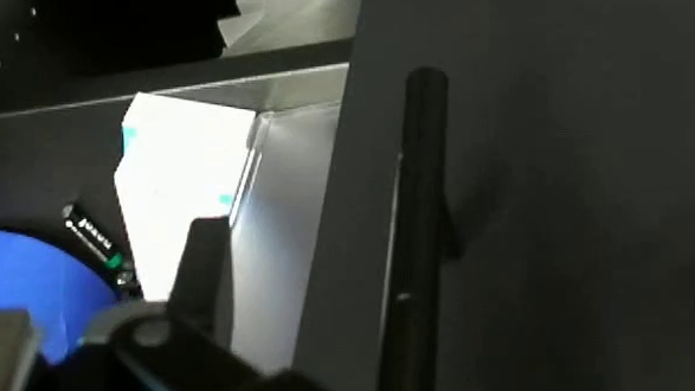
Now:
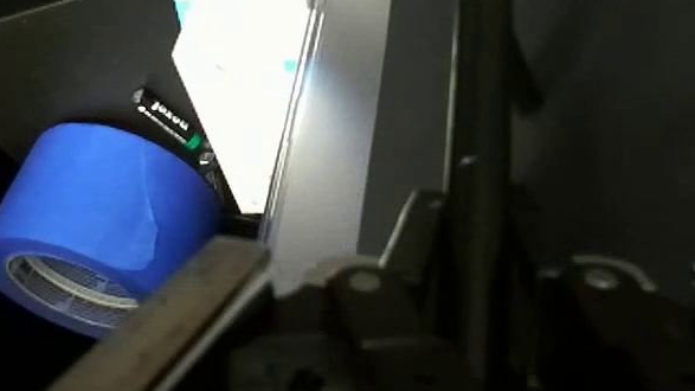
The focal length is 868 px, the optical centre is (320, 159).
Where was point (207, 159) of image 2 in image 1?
[125, 279]
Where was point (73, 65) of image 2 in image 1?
[8, 175]
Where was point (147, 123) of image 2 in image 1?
[71, 238]
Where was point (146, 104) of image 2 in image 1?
[73, 220]
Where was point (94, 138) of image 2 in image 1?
[14, 247]
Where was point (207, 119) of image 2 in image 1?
[136, 239]
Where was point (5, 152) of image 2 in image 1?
out of view
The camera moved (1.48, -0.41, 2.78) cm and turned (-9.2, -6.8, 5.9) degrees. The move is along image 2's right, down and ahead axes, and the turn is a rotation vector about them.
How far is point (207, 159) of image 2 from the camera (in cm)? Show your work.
Match in image 1: (125, 279)
Lens distortion: small
Corrected for the turn = (125, 279) rotated by (9.2, 6.8, -5.9) degrees = (238, 152)
Disparity in x = 238 - 207 = 31 px
Pixels from centre = 238 - 320 = -82 px
Depth = (focal length · move right - pixels from centre · move ahead) / disparity = (868 · 1.48 - (-82) · 2.78) / 31 = (1284.64 - (-227.96)) / 31 = 1512.6 / 31 = 48.8 cm
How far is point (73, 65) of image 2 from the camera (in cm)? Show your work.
Match in image 1: (8, 175)
Lens distortion: small
Corrected for the turn = (8, 175) rotated by (9.2, 6.8, -5.9) degrees = (114, 63)
Disparity in x = 114 - 73 = 41 px
Pixels from centre = 114 - 320 = -206 px
Depth = (focal length · move right - pixels from centre · move ahead) / disparity = (868 · 1.48 - (-206) · 2.78) / 41 = (1284.64 - (-572.68)) / 41 = 1857.32 / 41 = 45.3 cm
